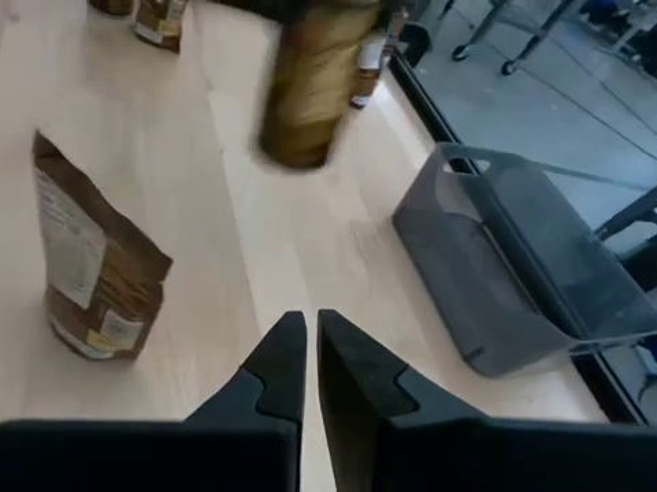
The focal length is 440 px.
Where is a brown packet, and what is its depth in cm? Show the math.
Pixel: (156, 22)
Opposite edges: (136, 19), (181, 26)
Apparent size = sqrt((181 - 136)^2 + (26 - 19)^2) = 46 px
Actual size: about 4.6 cm
Distance = focal length * actual size / apparent size = 440 * 4.6 / 46 = 44.0 cm
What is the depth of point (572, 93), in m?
3.664
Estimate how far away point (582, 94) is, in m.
3.707
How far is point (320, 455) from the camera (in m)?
0.264
